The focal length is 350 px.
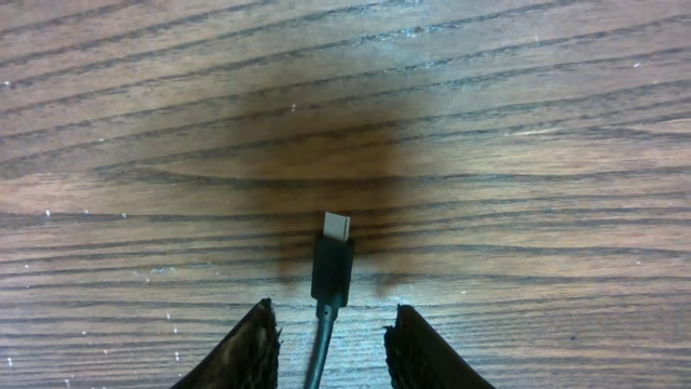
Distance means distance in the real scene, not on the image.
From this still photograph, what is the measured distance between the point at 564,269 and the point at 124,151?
140 millimetres

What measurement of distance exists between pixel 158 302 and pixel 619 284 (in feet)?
0.490

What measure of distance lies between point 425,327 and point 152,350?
0.097 m

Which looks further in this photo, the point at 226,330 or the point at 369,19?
the point at 226,330

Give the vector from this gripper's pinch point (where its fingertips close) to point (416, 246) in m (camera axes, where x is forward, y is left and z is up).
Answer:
(0.014, -0.023, 0.018)

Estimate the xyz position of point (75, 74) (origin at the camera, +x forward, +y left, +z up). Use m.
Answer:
(0.100, 0.077, 0.034)

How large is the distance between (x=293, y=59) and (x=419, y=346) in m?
0.079

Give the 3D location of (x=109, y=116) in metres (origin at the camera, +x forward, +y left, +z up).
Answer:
(0.103, 0.069, 0.023)

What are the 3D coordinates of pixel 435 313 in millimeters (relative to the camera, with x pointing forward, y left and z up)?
(114, -30, -39)

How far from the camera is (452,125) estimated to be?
101 mm

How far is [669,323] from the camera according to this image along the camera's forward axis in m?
0.113

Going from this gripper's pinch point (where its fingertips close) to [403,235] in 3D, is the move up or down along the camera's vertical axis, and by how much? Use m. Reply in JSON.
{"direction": "up", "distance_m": 0.022}

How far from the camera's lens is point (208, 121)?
102 millimetres

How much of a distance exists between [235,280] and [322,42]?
77mm

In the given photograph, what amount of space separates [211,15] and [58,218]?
8.0 centimetres

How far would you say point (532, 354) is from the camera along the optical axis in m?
0.116

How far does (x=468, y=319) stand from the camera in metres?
0.114

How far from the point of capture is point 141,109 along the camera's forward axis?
10.2 centimetres

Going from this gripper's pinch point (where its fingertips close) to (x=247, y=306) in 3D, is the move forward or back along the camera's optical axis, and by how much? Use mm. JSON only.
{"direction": "forward", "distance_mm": 20}

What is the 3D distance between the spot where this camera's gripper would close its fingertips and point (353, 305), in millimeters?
20

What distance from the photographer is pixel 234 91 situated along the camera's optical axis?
0.100 metres

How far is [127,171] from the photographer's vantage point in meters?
0.106

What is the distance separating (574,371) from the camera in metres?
0.117
